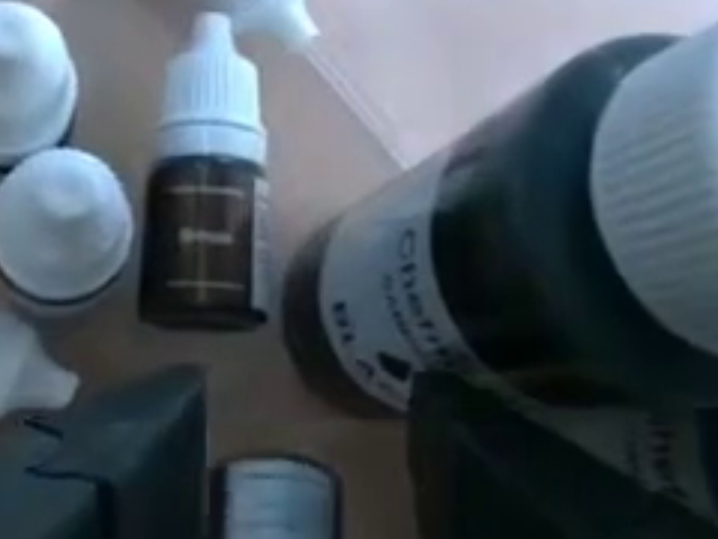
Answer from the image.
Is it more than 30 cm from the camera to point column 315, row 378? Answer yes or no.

No.

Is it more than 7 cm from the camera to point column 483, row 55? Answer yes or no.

Yes.

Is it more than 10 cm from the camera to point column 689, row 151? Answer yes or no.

No.

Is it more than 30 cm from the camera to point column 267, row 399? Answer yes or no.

No.

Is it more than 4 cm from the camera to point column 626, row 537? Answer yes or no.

Yes.

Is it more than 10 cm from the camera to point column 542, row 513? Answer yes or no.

No.

